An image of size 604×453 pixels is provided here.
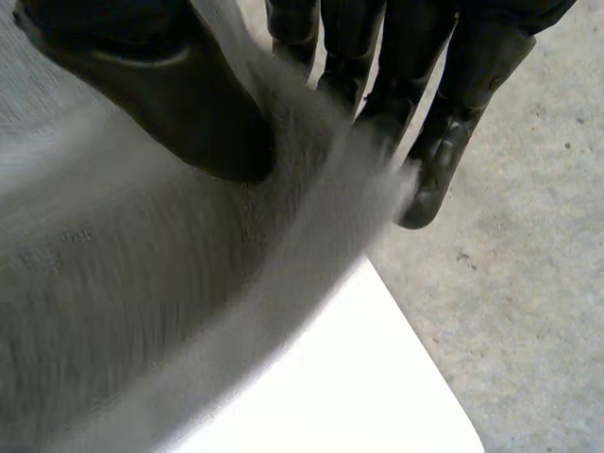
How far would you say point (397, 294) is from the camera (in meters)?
0.499

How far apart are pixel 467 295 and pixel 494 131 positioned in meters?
0.200

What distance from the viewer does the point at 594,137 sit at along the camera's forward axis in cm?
38.7

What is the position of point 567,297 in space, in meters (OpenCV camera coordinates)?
(0.305, 0.084, 0.418)

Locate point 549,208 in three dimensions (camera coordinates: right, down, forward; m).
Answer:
(0.281, -0.017, 0.412)

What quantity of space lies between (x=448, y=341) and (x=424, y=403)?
0.099 m

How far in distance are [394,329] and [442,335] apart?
8.0cm

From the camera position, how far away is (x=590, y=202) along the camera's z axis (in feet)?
1.301

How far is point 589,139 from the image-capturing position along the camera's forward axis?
389 mm

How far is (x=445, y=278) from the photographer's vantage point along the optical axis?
1.542 feet

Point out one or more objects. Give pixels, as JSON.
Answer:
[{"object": "towel", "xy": [142, 312]}]

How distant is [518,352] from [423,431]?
6.42 inches

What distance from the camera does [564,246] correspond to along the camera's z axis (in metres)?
0.412

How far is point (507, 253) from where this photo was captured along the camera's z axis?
0.437 m

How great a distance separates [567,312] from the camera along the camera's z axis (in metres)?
0.420
